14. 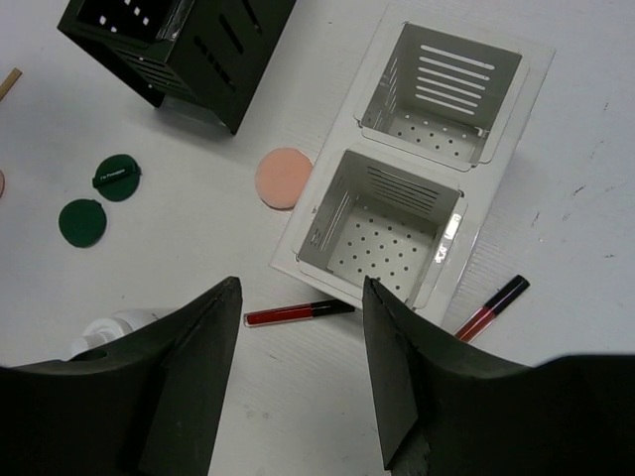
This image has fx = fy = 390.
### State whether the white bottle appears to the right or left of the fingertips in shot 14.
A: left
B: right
A

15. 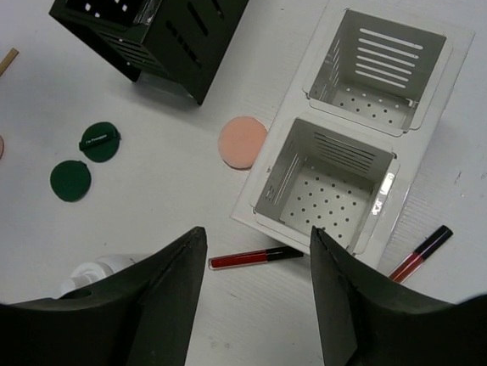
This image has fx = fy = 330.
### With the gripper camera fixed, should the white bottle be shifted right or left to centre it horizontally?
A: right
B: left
A

